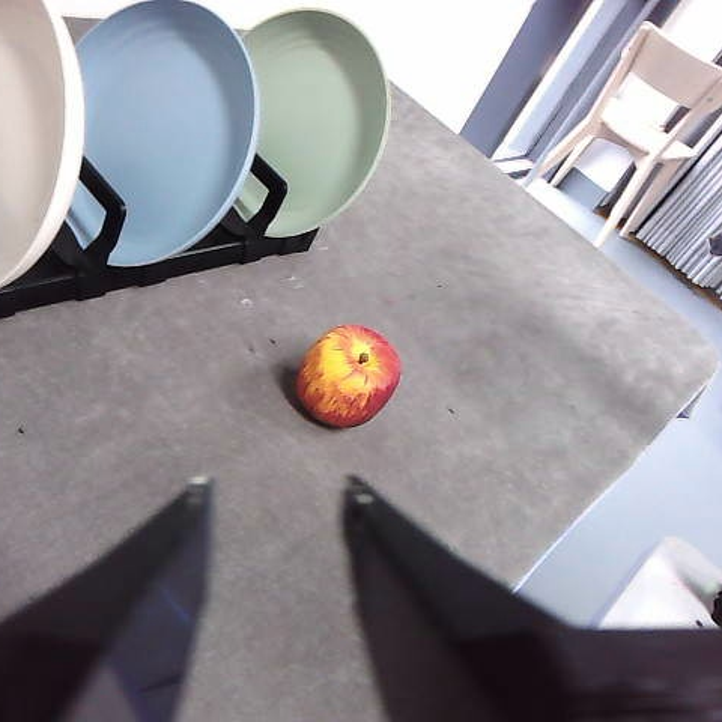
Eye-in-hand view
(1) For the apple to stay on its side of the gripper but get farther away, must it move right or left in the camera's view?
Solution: right
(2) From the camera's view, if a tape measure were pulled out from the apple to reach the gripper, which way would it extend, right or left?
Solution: left
